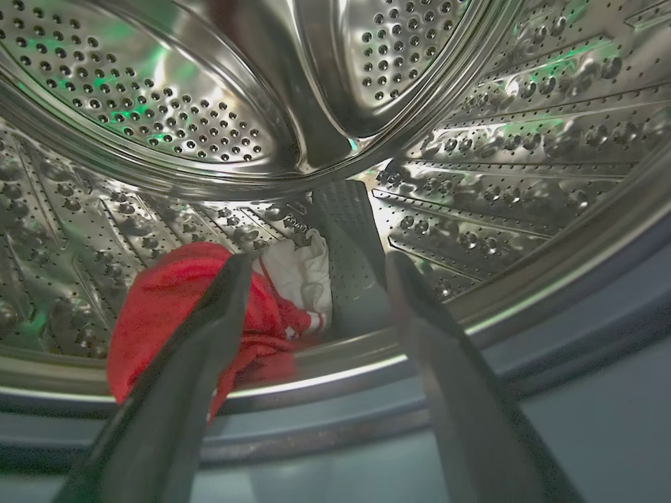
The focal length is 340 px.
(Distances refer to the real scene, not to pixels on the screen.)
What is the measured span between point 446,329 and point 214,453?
5.47 inches

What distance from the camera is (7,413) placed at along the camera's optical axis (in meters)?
0.14

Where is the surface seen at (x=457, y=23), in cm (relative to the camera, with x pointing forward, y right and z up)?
(33.3, 12.1, 22.8)

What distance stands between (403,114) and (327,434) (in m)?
0.35

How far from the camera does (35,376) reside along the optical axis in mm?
156

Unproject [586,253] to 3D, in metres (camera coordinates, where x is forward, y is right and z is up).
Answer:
(0.116, 0.084, -0.001)

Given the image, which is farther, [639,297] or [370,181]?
[370,181]

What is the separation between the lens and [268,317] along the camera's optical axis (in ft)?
0.66

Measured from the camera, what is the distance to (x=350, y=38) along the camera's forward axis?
1.082 feet

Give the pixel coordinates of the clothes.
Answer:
(174,315)

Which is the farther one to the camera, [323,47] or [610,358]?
[323,47]

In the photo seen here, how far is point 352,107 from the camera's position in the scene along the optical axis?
0.39 meters

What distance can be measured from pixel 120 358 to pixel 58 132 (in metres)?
0.31

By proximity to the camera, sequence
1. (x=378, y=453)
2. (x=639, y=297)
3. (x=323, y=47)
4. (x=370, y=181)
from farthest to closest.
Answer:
(x=370, y=181) > (x=323, y=47) > (x=378, y=453) > (x=639, y=297)

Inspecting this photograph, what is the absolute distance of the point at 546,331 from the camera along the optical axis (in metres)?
0.12

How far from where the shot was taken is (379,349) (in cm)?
17.2

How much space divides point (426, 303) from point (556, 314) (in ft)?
0.22

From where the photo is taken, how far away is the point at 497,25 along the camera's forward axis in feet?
1.04
